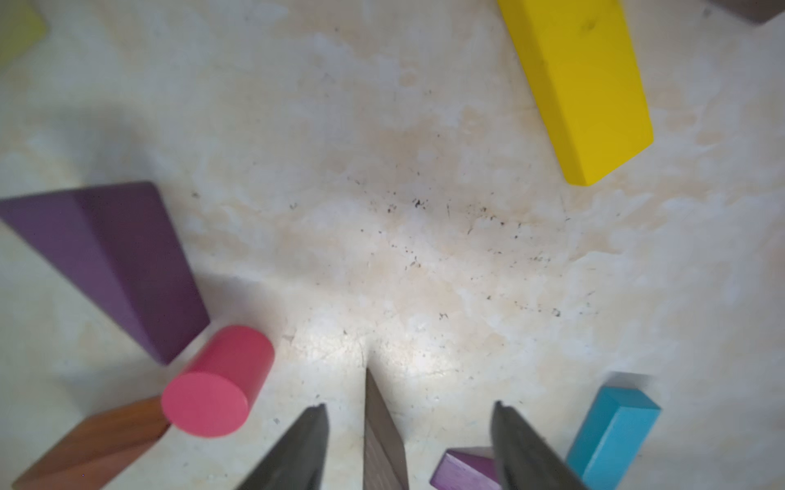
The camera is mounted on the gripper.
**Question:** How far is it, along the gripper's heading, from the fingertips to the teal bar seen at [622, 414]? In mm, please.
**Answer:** 37 mm

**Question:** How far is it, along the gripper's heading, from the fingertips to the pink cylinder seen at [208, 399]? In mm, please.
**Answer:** 6 mm

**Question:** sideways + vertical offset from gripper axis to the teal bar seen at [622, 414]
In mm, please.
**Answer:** right 122 mm, down 51 mm

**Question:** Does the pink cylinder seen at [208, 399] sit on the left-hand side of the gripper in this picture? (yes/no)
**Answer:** yes

